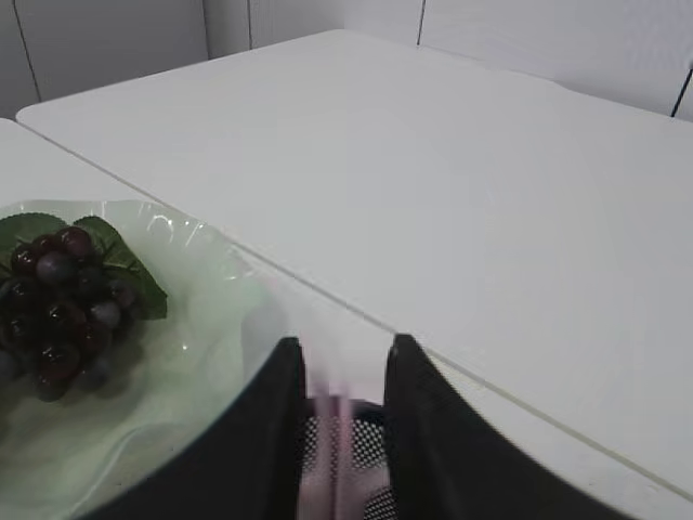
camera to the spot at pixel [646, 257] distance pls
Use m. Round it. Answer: 0.42 m.
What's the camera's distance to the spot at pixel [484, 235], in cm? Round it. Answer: 44 cm.
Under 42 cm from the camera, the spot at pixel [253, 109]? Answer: Nope.
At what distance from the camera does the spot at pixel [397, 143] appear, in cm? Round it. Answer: 58 cm.
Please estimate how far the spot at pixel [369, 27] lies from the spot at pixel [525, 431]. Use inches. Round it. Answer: 32 in.
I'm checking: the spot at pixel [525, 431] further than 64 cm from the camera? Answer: Nope.
